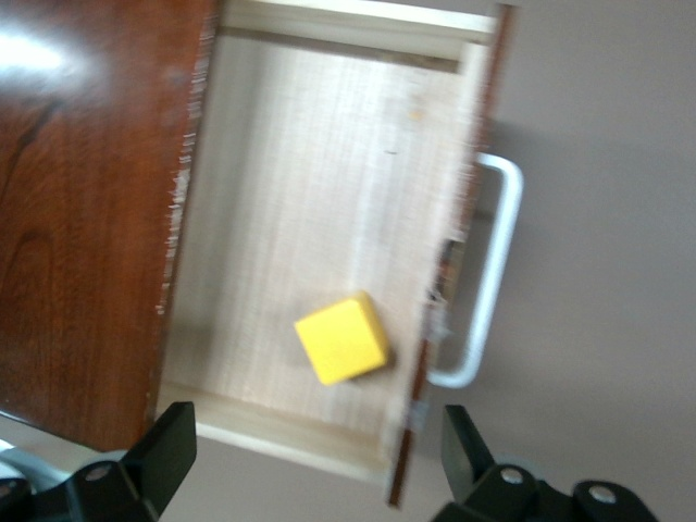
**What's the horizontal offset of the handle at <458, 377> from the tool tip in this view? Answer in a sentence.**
The left/right gap between the gripper fingers and the handle at <458, 377> measures 9.4 centimeters to the right.

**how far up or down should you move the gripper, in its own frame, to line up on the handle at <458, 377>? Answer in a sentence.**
The up/down offset of the handle at <458, 377> from the tool axis, in the gripper's own frame, is 4.6 centimeters down.

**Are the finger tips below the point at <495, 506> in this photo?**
No.

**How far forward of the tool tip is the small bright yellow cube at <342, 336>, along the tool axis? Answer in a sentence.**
In the gripper's forward direction, the gap from the tips to the small bright yellow cube at <342, 336> measures 14.3 centimeters.

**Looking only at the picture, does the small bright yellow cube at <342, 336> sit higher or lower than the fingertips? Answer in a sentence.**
In the picture, the small bright yellow cube at <342, 336> appears higher than the fingertips.

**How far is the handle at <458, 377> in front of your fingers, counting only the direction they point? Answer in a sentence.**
Moving straight along its axis, the tool tip reaches the level of the handle at <458, 377> after 15.1 centimeters.

